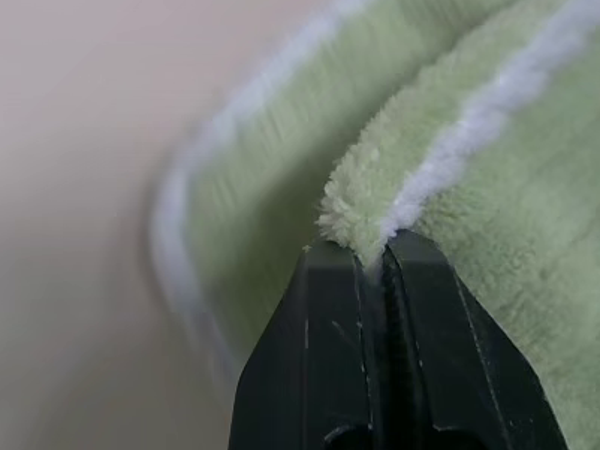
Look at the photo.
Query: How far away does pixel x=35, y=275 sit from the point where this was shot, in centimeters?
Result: Close to 12.9 centimeters.
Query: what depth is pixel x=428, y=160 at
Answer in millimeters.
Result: That's 92 millimeters.
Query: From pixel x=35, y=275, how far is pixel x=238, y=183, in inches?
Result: 2.0 inches
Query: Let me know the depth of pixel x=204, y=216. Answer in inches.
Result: That's 4.7 inches.
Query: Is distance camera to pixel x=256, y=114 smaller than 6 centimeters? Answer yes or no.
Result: No
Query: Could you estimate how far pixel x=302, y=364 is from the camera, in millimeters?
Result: 65 millimeters from the camera.
